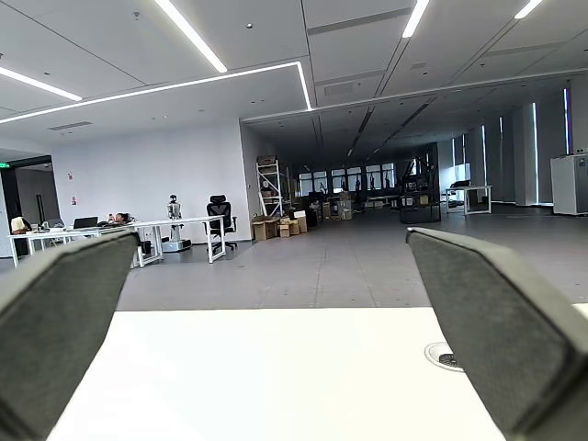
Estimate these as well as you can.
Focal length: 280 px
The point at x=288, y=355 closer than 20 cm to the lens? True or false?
False.
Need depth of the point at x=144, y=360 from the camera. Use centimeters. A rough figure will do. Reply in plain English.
41 cm.
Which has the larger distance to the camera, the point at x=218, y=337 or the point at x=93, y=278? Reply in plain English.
Probably the point at x=218, y=337.
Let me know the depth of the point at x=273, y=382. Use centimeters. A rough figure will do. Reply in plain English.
The camera is 34 cm from the point at x=273, y=382.
